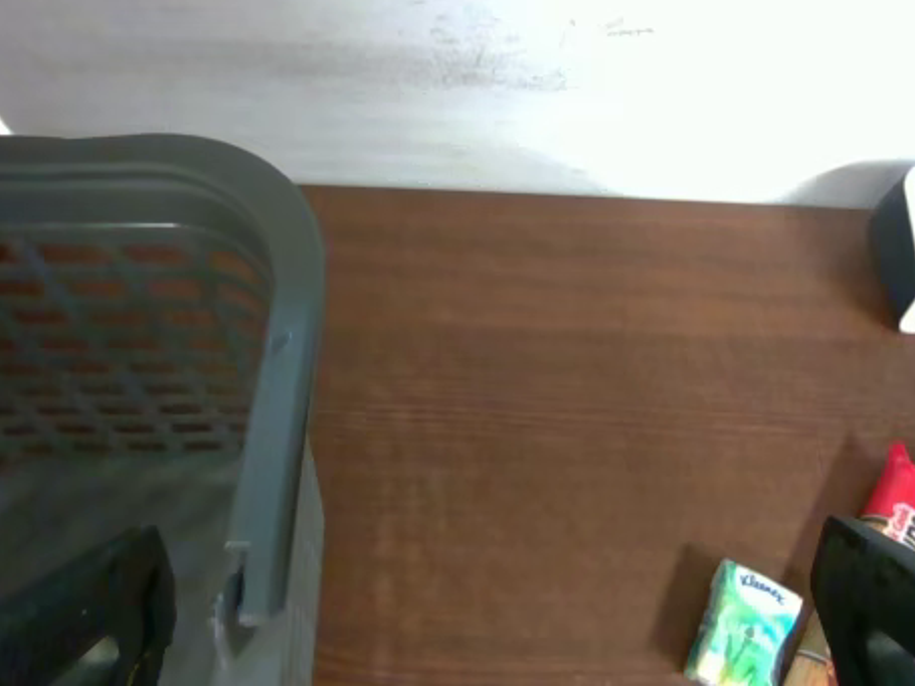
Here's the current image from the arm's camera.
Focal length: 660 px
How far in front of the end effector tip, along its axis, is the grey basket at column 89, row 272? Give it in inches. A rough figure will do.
Roughly 8 in.
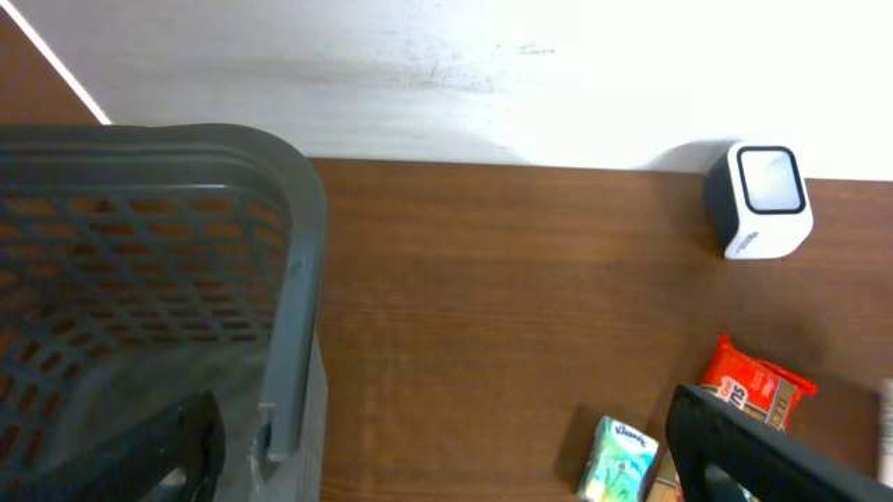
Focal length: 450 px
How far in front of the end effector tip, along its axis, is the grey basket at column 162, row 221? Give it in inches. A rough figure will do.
Roughly 8 in.
